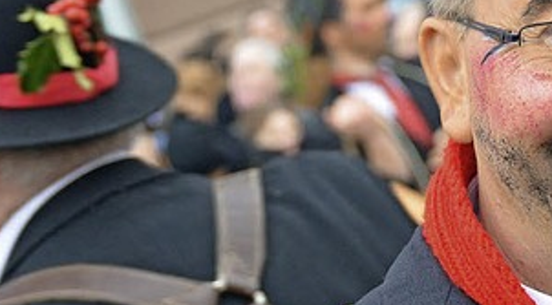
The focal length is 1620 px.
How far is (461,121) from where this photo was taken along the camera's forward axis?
85.9 inches

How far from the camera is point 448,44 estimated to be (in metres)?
2.21

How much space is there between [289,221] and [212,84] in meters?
4.68

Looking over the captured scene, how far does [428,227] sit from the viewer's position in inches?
85.1

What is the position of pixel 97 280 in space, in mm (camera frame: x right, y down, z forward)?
(-314, 226, 2894)

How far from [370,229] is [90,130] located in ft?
1.90

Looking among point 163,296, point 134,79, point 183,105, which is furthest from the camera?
point 183,105

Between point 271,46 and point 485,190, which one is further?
point 271,46

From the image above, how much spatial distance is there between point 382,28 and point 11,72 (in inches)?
122

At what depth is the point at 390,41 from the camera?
244 inches

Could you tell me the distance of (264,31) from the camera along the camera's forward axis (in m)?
8.90

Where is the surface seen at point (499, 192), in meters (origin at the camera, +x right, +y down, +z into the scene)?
(0.29, 0.05, 2.09)

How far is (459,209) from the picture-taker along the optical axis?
213cm

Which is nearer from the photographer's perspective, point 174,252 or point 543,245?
point 543,245

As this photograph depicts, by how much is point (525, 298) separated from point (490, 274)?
2.1 inches

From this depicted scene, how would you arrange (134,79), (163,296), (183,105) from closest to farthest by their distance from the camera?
(163,296) < (134,79) < (183,105)

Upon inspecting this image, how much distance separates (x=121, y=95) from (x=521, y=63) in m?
1.51

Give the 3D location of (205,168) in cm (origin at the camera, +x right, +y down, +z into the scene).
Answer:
(-23, 5, 540)

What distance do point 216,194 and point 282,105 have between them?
12.3 feet

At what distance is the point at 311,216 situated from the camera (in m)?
3.15

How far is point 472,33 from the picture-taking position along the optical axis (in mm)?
2110

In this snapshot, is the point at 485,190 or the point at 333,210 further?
the point at 333,210

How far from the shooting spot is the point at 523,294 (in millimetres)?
2032
